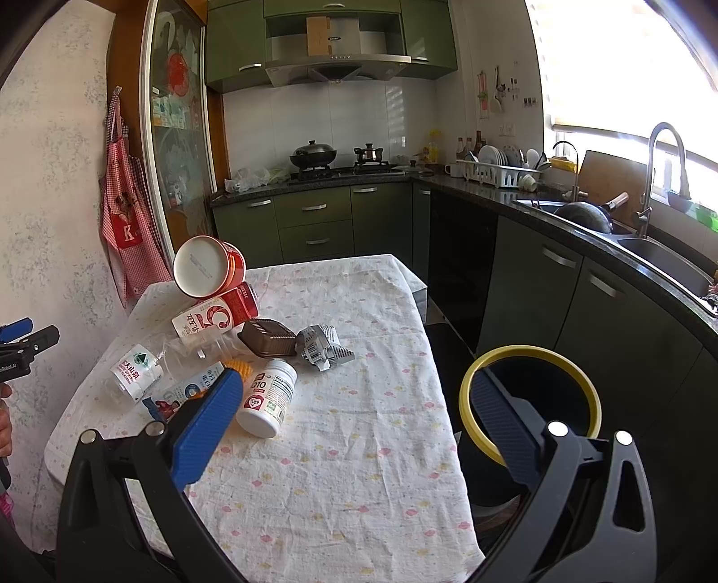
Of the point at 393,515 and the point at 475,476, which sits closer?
the point at 393,515

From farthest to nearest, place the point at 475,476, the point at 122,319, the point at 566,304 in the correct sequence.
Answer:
the point at 122,319 > the point at 566,304 > the point at 475,476

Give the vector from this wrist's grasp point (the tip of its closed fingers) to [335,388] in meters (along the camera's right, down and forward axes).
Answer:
(-0.026, 0.076, 0.186)

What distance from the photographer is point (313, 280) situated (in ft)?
1.804

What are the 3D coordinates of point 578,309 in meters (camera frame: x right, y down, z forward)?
(0.586, 0.040, 0.550)

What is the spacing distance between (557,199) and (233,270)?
4.300ft

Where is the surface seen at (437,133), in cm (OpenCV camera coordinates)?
(66.0, -130.2, 189.0)

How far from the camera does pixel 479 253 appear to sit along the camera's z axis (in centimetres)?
104.3

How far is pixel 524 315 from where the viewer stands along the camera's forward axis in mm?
798

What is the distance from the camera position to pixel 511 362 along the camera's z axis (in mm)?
400

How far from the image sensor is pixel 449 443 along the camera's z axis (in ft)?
0.766

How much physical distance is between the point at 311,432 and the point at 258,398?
0.066 meters

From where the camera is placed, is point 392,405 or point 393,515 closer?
point 393,515

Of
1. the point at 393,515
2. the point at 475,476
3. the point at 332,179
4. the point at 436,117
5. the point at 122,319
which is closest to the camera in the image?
the point at 393,515

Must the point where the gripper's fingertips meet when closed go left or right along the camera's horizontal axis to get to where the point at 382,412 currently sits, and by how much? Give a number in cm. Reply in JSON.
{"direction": "right", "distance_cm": 2.7}

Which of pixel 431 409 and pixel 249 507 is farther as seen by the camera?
pixel 431 409

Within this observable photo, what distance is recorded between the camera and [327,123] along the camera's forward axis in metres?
1.816

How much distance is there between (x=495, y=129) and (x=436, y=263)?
0.995 metres

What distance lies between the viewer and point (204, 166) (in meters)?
1.443

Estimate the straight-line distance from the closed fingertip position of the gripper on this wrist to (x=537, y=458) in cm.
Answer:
9.0

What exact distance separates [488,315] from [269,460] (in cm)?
102.6

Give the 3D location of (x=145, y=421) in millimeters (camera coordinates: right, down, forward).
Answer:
(-276, 167, 252)

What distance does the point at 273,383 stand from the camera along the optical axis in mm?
268

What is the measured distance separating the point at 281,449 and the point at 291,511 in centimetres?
7.1

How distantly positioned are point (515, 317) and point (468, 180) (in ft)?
2.919

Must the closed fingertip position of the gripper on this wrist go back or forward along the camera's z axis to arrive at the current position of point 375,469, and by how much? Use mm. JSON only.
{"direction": "forward", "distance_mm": 89}

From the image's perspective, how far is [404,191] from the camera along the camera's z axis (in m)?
1.640
